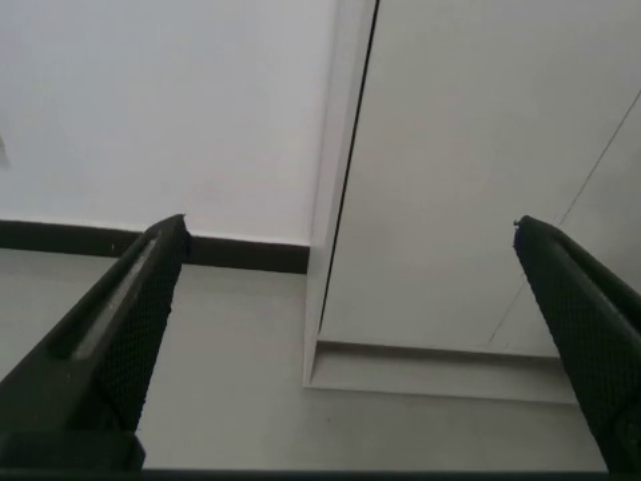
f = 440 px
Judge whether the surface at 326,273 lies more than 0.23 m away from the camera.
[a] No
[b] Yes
[b]
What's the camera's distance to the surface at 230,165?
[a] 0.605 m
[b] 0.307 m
[a]
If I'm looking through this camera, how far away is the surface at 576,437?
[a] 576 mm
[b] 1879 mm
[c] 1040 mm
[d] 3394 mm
[a]
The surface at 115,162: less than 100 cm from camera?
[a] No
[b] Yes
[b]
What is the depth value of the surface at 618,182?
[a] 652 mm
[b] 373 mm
[b]
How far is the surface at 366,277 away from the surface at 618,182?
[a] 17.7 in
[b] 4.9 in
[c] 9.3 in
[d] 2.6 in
[c]
